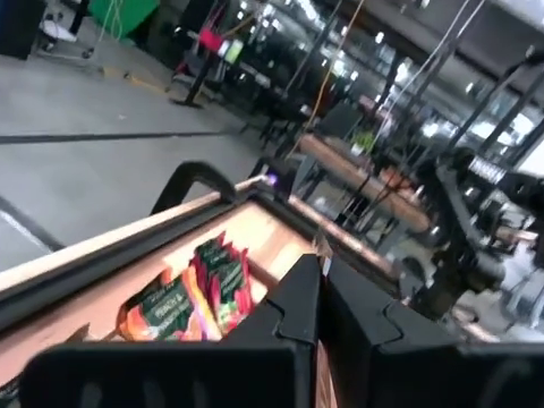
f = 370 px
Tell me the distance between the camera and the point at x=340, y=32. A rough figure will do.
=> roughly 4.2 meters
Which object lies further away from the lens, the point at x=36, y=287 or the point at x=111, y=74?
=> the point at x=111, y=74
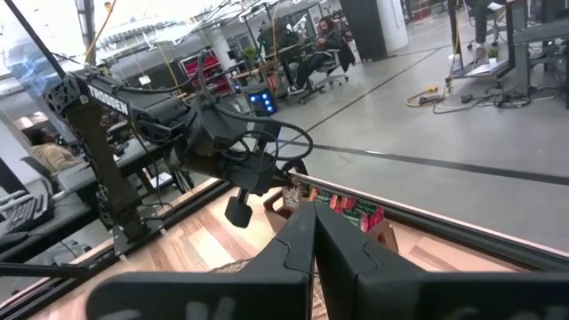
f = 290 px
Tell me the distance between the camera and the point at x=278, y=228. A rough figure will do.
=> roughly 0.6 meters
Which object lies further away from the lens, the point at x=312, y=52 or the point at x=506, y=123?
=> the point at x=312, y=52
